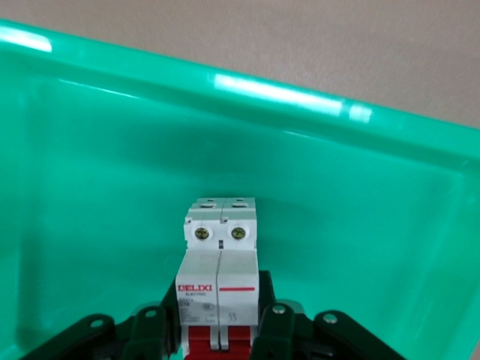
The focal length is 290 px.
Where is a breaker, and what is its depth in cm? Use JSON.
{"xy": [217, 277], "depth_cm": 12.7}
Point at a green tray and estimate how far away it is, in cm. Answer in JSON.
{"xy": [117, 134], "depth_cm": 18.5}
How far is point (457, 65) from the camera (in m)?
0.167
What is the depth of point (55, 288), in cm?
21.6
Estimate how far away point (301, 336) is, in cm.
10.6
